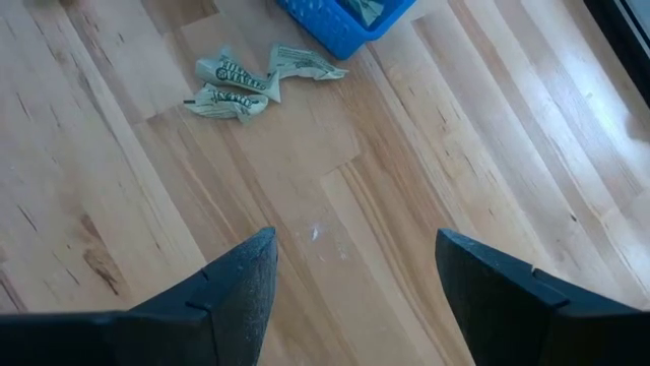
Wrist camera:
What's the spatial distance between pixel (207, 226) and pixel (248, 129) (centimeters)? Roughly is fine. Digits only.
7
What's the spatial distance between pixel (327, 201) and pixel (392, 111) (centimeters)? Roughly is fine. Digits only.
9
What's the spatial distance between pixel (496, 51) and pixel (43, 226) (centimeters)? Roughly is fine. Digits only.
35
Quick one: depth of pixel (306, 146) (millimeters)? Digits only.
231
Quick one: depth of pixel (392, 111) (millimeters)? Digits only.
250
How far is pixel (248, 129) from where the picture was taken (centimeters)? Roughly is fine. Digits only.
22
